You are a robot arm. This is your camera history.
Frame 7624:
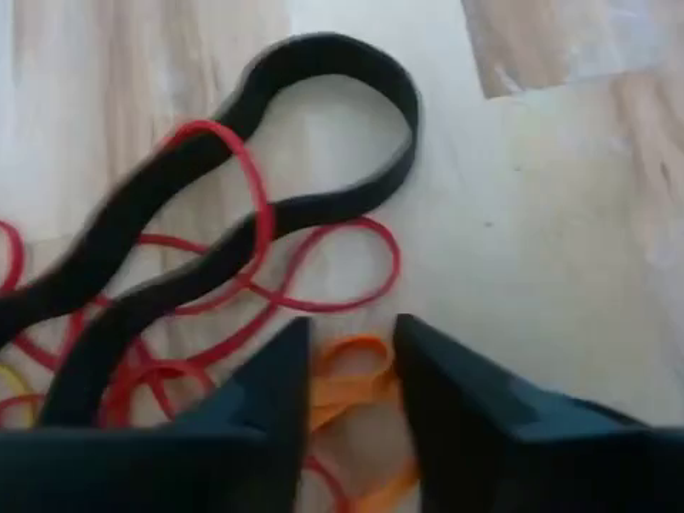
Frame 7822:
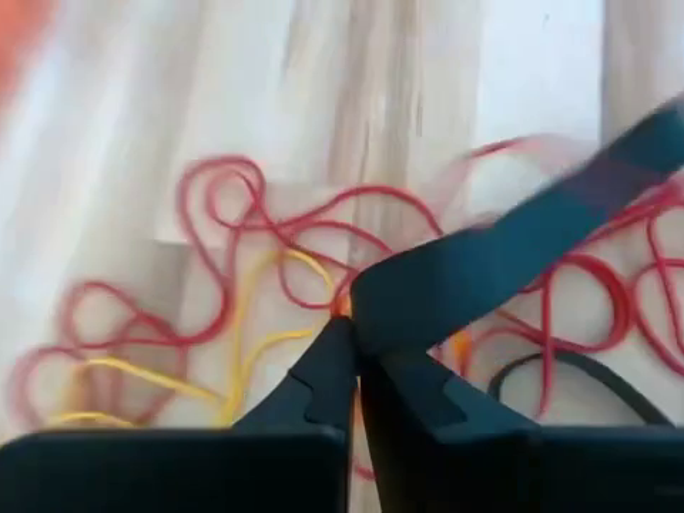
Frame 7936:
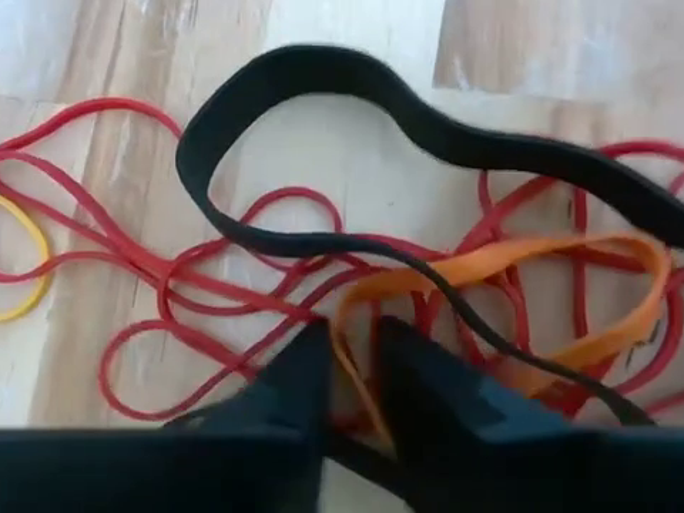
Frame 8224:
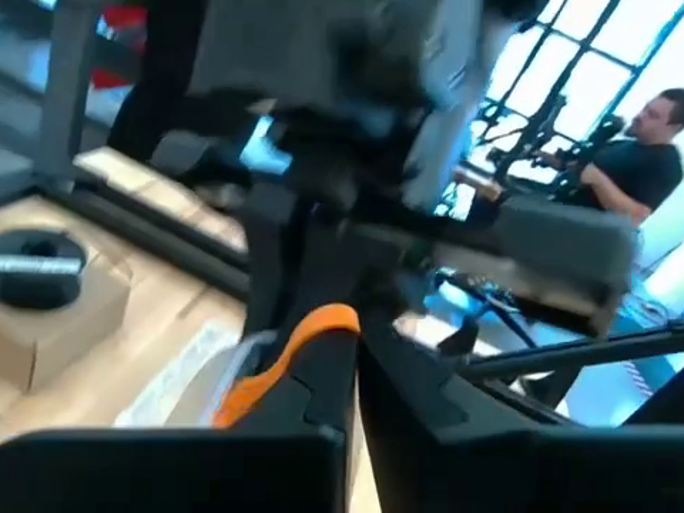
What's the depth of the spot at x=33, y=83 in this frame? About 169.9 centimeters.
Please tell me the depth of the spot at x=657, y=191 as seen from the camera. Its depth is about 207.1 centimeters.
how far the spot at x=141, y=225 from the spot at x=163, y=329 The distance is about 16.9 centimeters.
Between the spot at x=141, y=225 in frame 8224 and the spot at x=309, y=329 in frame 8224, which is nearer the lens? That would be the spot at x=309, y=329 in frame 8224.
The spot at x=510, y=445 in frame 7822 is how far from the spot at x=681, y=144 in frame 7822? I get 18.5 centimeters.
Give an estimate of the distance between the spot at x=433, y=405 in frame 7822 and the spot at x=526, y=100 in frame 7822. 16.6 centimeters
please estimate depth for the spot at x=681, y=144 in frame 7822 17.7 centimeters from the camera.
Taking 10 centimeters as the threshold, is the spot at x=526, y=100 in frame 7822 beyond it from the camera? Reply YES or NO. YES.
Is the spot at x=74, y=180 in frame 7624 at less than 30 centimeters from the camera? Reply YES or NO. YES.
